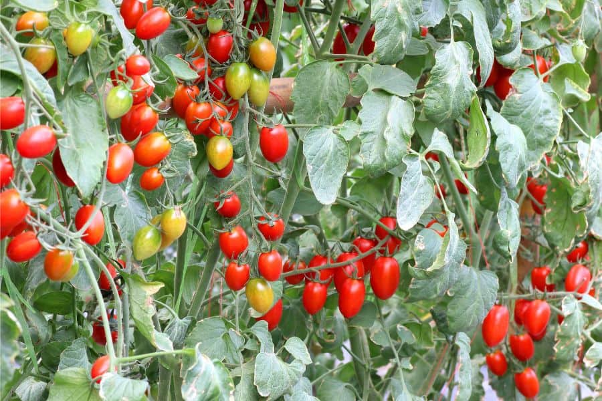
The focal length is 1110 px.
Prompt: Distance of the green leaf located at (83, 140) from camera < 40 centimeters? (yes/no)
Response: No.

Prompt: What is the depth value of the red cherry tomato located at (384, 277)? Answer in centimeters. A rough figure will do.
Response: About 113 centimeters.

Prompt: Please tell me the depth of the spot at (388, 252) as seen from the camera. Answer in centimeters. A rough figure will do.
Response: About 116 centimeters.

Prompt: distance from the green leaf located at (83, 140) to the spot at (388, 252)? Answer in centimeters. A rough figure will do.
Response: About 43 centimeters.

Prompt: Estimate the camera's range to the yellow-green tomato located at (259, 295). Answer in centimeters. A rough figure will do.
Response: About 102 centimeters.

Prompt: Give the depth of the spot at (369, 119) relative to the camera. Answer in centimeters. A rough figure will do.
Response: About 100 centimeters.

